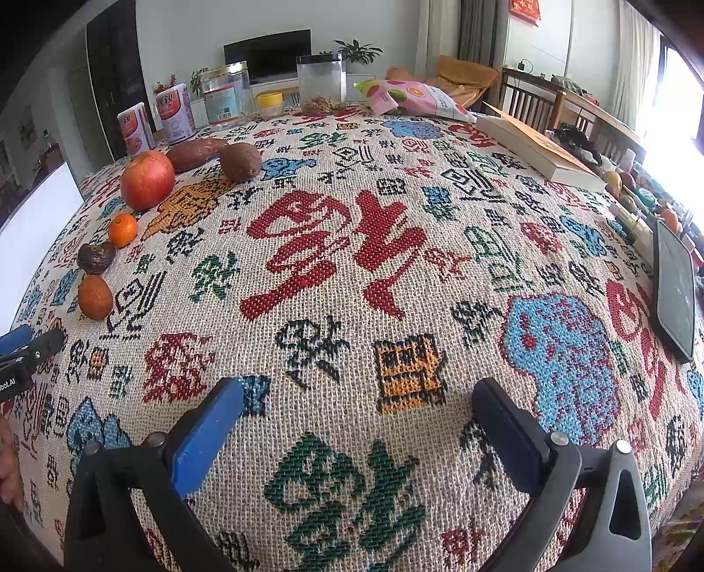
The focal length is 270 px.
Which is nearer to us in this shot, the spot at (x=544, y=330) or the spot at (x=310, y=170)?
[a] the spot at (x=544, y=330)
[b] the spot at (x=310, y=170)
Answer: [a] the spot at (x=544, y=330)
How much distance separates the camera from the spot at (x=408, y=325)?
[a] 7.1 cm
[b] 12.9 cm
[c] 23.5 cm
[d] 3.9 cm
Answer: [b] 12.9 cm
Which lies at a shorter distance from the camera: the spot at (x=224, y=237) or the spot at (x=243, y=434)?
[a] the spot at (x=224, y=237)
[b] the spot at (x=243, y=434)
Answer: [b] the spot at (x=243, y=434)
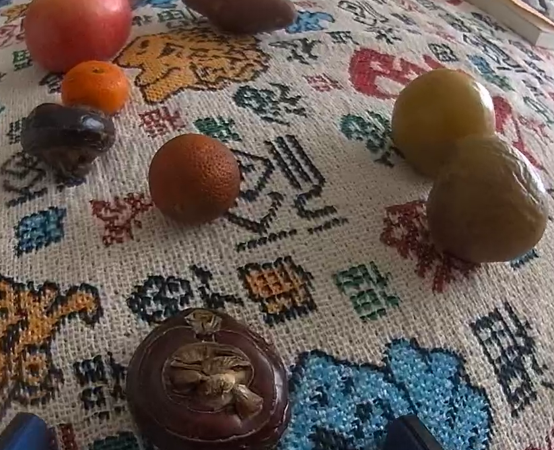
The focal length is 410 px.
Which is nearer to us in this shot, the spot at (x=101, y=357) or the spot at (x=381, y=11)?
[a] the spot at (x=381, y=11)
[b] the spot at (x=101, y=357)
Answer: [b] the spot at (x=101, y=357)
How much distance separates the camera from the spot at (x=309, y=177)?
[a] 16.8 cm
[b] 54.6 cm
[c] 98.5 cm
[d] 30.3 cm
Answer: [a] 16.8 cm
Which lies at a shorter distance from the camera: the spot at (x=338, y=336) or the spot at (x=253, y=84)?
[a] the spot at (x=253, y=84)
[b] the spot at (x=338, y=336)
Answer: [b] the spot at (x=338, y=336)
